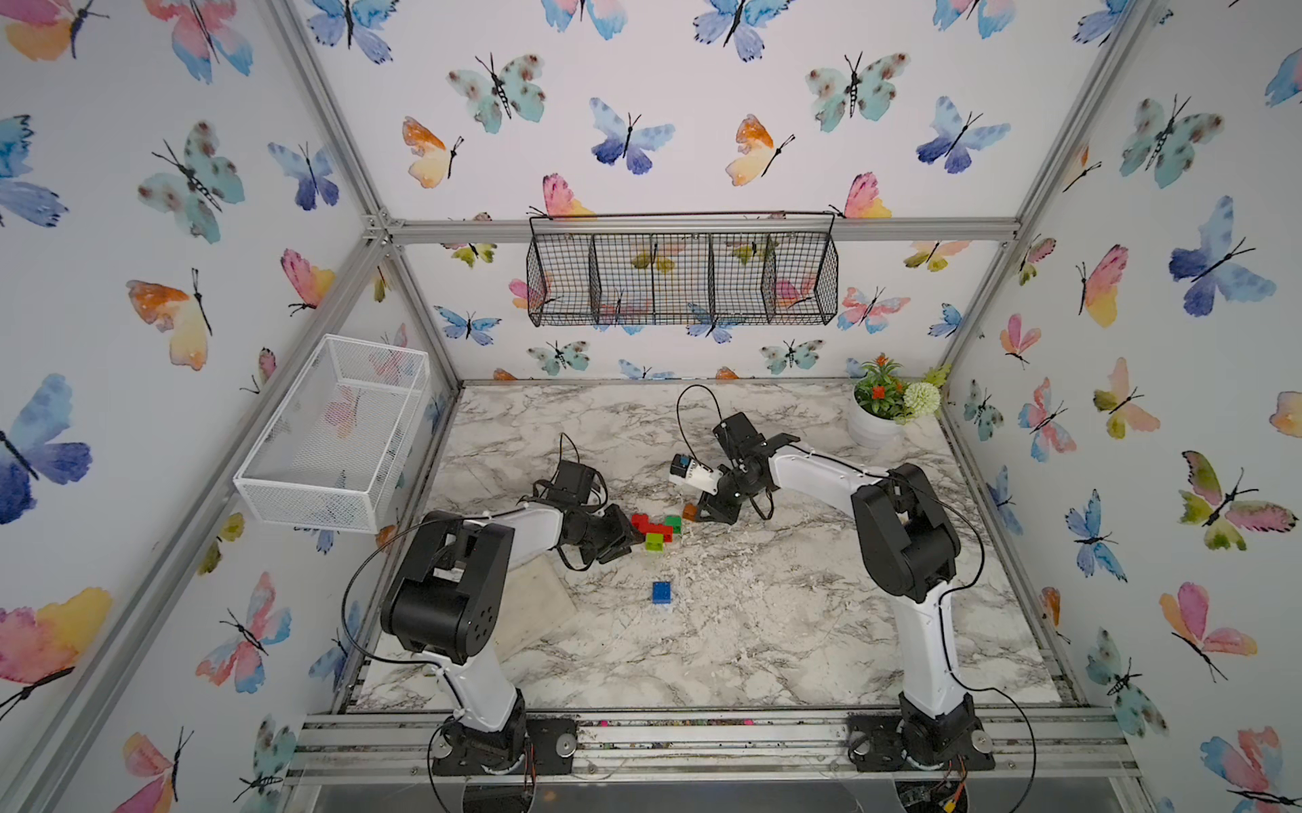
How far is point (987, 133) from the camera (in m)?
0.851
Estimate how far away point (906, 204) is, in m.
0.936
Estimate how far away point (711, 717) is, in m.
0.782
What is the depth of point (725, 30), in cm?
74.2
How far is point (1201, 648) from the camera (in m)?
0.645
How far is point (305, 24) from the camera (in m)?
0.730
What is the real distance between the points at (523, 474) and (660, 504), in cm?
29.6
